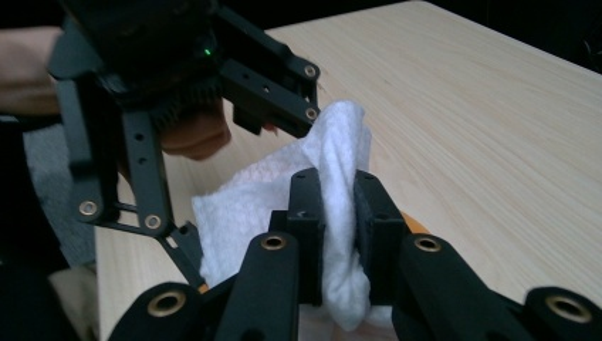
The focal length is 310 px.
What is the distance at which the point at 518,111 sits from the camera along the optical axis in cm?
34.4

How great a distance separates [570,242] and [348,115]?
22.8cm

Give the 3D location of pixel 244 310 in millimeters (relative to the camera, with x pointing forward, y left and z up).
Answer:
(50, 9, -23)

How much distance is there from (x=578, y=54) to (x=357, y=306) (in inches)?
67.77

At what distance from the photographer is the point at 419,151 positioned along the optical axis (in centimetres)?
30.1

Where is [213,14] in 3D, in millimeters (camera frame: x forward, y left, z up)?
(142, 40, 72)

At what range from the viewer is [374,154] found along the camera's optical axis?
0.298m

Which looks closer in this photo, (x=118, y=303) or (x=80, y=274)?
(x=118, y=303)

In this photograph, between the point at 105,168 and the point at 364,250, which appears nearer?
the point at 364,250

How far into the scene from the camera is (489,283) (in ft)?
0.684

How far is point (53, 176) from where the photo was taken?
117.8 centimetres

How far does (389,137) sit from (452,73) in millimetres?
169

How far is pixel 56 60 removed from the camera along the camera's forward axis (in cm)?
12.3

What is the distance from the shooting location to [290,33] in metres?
0.502

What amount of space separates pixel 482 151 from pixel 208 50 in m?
0.275

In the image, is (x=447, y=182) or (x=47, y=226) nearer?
(x=447, y=182)

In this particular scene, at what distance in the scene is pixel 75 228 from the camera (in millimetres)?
1017

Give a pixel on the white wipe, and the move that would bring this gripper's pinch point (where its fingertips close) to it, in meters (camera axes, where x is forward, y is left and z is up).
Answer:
(341, 213), offset (-0.026, -0.003, -0.006)
